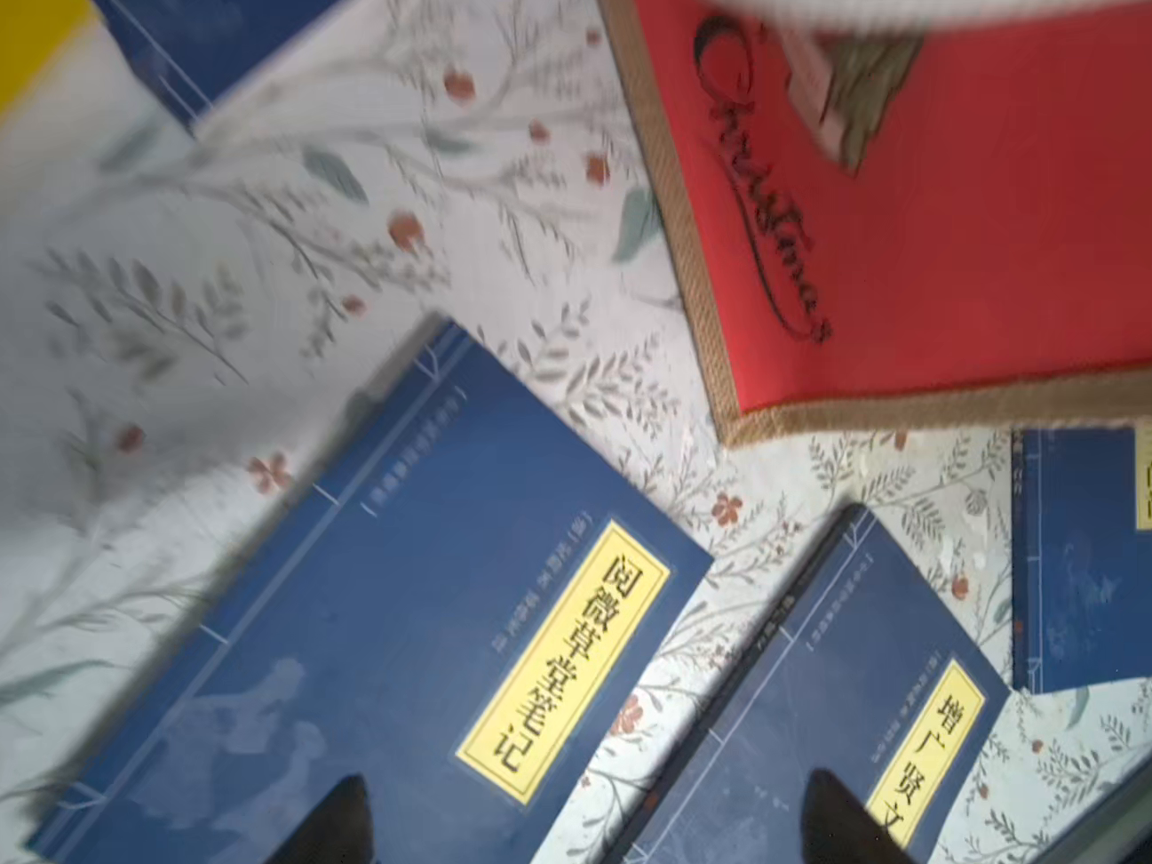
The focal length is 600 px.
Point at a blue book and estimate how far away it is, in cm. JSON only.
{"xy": [425, 647], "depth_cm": 19.8}
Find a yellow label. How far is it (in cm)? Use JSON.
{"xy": [532, 714], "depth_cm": 20.9}
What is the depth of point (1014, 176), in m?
0.139
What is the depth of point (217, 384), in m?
0.186
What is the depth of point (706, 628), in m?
0.248
